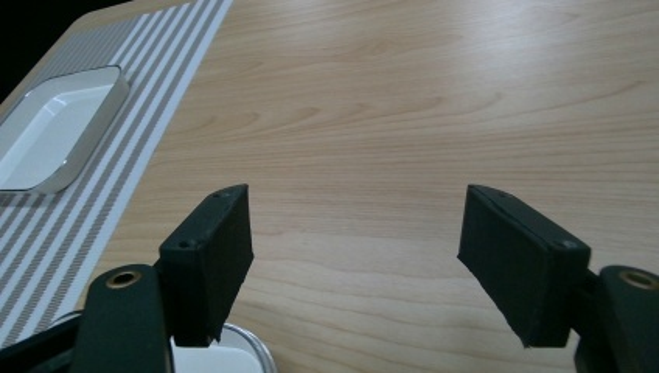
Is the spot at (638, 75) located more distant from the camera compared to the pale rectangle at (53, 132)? No.
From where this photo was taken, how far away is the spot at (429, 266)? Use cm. About 16.1 cm.
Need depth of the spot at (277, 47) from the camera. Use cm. Close to 30.0 cm.
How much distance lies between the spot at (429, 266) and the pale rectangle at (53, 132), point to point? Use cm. About 39.8 cm apart.
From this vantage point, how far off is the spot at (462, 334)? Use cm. Around 14.2 cm.
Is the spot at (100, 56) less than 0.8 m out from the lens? Yes.
